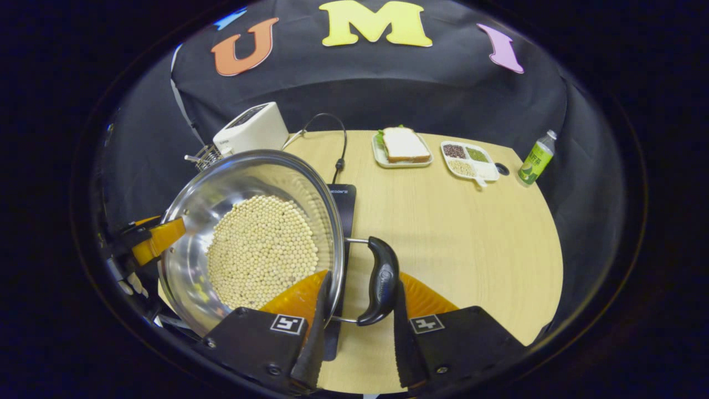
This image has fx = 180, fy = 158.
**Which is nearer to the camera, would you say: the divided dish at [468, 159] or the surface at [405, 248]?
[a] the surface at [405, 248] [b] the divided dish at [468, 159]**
a

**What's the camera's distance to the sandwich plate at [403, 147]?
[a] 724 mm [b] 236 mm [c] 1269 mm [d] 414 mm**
d

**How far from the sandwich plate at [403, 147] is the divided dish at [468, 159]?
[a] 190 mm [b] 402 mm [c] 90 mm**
a

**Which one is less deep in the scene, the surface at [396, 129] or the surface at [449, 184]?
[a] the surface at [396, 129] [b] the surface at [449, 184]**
b

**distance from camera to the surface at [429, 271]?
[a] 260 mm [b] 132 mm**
a

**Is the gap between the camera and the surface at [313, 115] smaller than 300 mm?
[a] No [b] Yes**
a

